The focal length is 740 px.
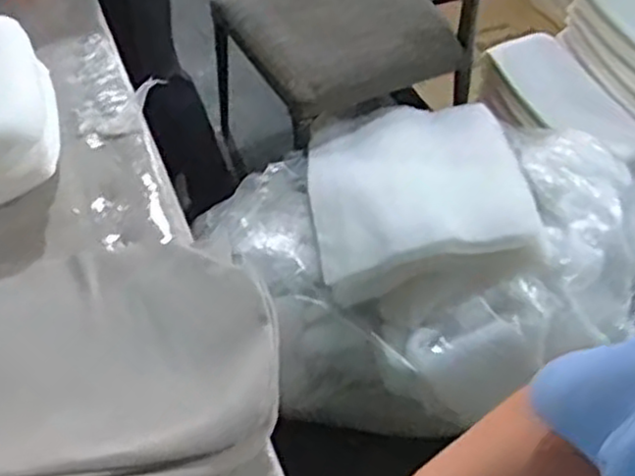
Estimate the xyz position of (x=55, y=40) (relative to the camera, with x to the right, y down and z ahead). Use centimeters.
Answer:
(-40.6, -30.6, 116.1)

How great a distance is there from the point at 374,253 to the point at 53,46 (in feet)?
2.001

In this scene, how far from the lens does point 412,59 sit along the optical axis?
171.7cm

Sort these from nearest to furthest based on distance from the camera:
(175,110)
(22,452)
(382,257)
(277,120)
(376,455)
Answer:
1. (22,452)
2. (382,257)
3. (376,455)
4. (175,110)
5. (277,120)

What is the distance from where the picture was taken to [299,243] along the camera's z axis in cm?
136.9

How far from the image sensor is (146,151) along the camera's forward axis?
102.6 cm

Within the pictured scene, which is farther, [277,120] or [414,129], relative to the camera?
[277,120]

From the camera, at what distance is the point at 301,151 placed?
160.9 centimetres

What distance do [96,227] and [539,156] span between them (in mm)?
878

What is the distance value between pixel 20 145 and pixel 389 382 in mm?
800

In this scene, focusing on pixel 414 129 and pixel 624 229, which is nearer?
pixel 624 229

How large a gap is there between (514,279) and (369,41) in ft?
2.457

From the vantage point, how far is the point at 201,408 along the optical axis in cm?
74.0

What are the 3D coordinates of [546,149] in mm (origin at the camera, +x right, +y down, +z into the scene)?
(446, -172, 1435)

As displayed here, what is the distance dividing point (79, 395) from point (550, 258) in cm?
84.3

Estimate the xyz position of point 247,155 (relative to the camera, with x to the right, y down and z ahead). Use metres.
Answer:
(-0.193, -0.229, 2.062)

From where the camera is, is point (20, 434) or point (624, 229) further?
point (624, 229)

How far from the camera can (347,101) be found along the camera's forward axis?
187.5cm

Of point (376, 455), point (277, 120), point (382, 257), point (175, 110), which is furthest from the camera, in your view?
point (277, 120)

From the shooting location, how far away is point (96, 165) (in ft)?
3.193

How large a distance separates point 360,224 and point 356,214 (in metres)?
0.022

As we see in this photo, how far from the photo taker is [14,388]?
75.9cm

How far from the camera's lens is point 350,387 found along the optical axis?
1417mm
